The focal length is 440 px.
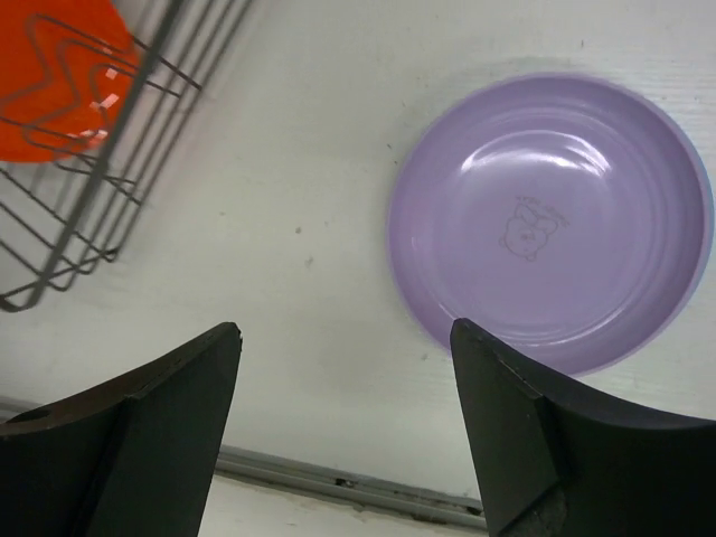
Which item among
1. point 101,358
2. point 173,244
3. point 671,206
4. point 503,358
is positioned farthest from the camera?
point 101,358

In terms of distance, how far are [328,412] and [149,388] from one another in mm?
307

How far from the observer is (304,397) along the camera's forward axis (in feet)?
1.253

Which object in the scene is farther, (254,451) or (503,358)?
(254,451)

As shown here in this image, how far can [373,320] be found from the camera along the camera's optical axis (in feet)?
1.168

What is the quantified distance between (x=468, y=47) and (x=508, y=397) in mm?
286

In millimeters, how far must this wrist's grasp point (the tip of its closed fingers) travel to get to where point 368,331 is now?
211

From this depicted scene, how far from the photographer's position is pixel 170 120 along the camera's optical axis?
1.213 ft

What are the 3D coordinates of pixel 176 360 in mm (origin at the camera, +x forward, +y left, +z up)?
(105, 44, -21)

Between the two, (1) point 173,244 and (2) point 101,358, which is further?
(2) point 101,358

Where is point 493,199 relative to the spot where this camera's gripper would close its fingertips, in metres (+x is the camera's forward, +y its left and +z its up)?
(0.159, -0.098, 0.070)

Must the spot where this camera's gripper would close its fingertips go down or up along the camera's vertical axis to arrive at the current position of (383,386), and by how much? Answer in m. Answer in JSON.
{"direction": "down", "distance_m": 0.075}

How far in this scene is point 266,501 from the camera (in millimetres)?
406

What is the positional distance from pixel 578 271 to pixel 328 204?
7.45 inches

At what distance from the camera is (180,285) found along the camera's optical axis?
39.4 centimetres

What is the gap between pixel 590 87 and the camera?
26.9cm

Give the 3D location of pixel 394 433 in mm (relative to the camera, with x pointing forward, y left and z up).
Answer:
(367, -28, -134)

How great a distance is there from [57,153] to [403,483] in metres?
0.396

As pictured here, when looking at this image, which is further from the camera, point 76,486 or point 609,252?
point 609,252

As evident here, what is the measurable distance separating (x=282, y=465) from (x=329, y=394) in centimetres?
8.9

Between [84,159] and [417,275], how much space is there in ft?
0.987

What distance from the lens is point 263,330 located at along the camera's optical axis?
381 millimetres

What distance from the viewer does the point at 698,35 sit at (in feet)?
0.901

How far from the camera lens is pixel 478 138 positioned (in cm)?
29.7

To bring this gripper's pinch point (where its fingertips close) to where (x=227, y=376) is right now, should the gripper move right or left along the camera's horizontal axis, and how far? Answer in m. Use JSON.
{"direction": "left", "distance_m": 0.035}

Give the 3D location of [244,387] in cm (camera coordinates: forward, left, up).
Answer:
(39.5, 10.4, -10.4)

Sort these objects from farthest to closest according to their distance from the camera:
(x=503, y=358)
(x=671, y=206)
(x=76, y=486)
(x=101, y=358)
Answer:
(x=101, y=358) → (x=671, y=206) → (x=503, y=358) → (x=76, y=486)
